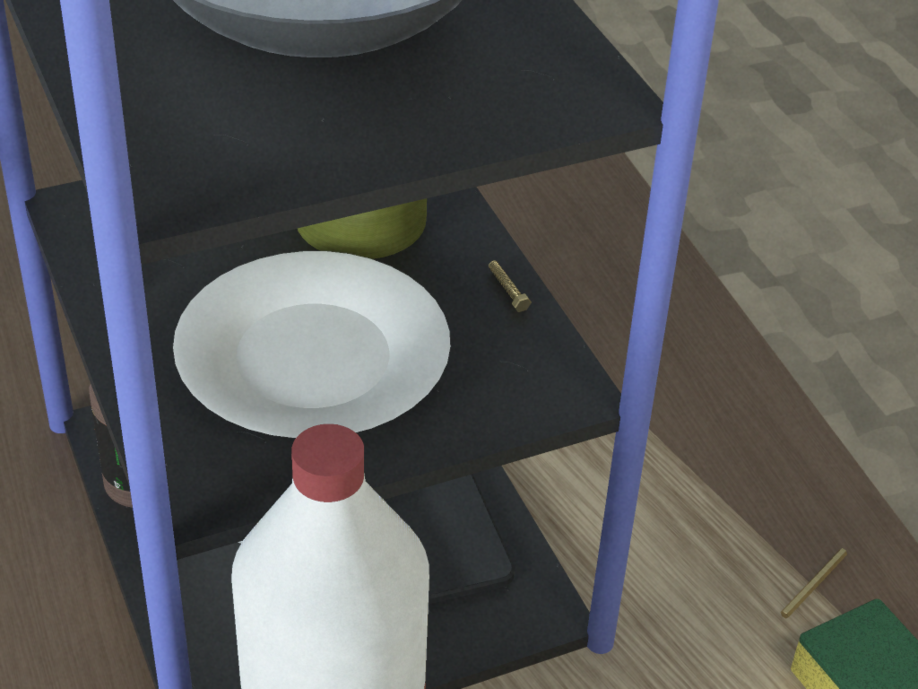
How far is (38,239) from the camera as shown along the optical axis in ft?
3.16

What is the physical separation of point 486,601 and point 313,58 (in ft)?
1.26

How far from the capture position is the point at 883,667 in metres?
0.96

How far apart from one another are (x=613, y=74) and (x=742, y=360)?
1.526 feet

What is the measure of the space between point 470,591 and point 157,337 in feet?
0.84

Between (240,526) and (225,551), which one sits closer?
(240,526)

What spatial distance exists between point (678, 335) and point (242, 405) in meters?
0.46

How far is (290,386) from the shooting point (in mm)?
874

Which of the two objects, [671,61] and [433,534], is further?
[433,534]

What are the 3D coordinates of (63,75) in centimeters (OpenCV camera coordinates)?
(-18.0, -12.2, 75.7)

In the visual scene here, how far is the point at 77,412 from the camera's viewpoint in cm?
111.9

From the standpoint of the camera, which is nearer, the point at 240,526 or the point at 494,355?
the point at 240,526

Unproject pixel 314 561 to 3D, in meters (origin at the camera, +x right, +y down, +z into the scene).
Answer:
(-0.061, 0.091, 0.700)

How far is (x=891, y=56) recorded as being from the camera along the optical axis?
8.926 ft

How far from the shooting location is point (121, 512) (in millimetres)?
1056

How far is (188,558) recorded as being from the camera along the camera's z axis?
1.03 metres

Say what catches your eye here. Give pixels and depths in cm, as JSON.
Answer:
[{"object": "plate", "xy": [311, 343], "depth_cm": 89.9}]

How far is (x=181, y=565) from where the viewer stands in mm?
1026
